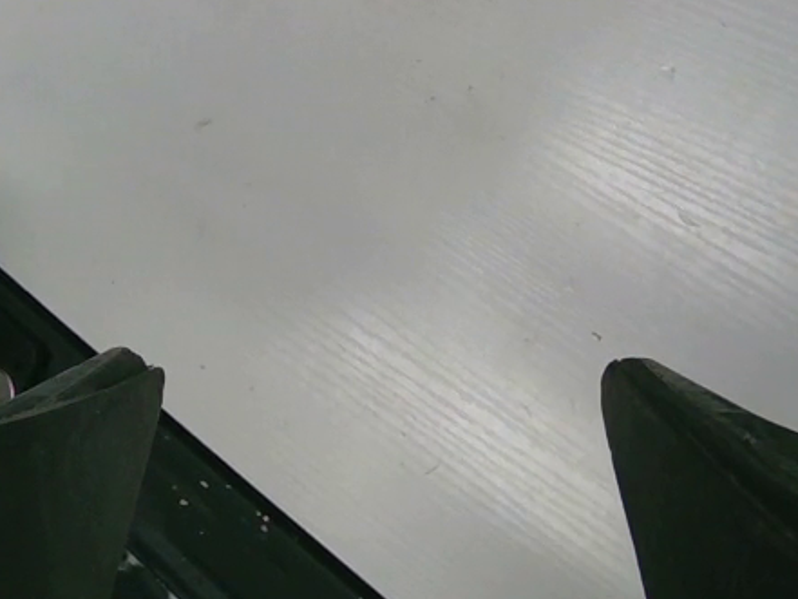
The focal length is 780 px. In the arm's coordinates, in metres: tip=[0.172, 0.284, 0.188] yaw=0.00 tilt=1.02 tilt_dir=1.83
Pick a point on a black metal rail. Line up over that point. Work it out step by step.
Black metal rail: at (227, 549)
Going straight down, the gripper lands at: (551, 359)
Error right in the picture ~ -0.152 m
Error up in the picture ~ -0.091 m
Picture right, in the arm's axes = (cos(yaw), sin(yaw)) = (cos(0.00), sin(0.00)) = (1.000, 0.000)
Picture up, in the arm's axes = (-sin(yaw), cos(yaw)) = (0.000, 1.000)
Move = error right * picture right + error up * picture up = -0.152 * (1.000, 0.000) + (-0.091) * (0.000, 1.000) = (-0.152, -0.091) m
Target = tip + move = (0.172, 0.284) + (-0.152, -0.091) = (0.020, 0.193) m
Distance to move = sqrt((-0.152)**2 + (-0.091)**2) = 0.177 m
Already lined up (within 0.02 m)? 0.177 >= 0.02, so no
